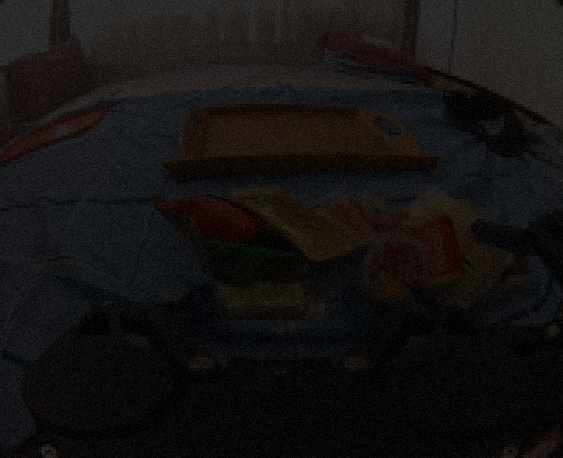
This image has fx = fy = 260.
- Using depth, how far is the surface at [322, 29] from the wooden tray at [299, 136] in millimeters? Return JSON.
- {"result_mm": 1509}
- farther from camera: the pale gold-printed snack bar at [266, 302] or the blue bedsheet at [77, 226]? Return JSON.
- {"result": "blue bedsheet"}
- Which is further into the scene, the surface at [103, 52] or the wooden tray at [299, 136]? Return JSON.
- {"result": "surface at [103, 52]"}
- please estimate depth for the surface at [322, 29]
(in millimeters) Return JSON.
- {"result_mm": 1370}
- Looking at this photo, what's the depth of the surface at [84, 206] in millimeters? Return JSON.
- {"result_mm": 238}
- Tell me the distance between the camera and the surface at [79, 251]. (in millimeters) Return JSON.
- {"result_mm": 176}
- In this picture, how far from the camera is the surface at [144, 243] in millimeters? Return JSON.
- {"result_mm": 203}
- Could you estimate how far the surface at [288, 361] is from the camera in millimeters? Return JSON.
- {"result_mm": 61}
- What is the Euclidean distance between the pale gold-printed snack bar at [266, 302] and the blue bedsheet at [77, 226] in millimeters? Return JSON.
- {"result_mm": 214}
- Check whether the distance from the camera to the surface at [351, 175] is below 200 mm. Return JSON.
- {"result": false}
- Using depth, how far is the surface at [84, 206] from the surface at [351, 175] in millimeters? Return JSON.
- {"result_mm": 324}
